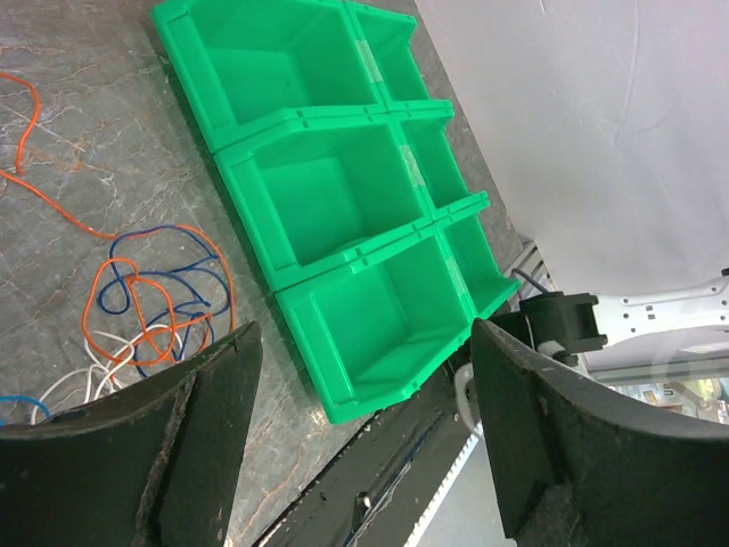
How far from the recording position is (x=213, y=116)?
348mm

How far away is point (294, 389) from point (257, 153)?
0.20 meters

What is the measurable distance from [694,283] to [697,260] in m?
0.04

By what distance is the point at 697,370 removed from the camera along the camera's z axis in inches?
30.31

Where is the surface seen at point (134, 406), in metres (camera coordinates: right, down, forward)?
(-0.043, 0.024, 0.080)

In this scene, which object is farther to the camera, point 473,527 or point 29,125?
point 473,527

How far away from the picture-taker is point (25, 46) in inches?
11.77

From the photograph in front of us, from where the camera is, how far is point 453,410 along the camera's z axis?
52.8cm

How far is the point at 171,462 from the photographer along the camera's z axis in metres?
0.08

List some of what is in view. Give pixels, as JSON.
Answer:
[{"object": "cables", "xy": [147, 291]}]

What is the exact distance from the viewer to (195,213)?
358 mm

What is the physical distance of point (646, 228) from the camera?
72.5 cm

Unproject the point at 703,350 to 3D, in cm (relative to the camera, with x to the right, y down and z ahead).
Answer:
(57.1, 13.1, 76.1)

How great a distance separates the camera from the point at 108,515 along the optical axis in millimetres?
64

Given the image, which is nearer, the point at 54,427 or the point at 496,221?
the point at 54,427

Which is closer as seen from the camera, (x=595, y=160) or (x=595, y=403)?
(x=595, y=403)

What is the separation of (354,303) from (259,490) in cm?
19.2

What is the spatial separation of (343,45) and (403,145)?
4.53 inches
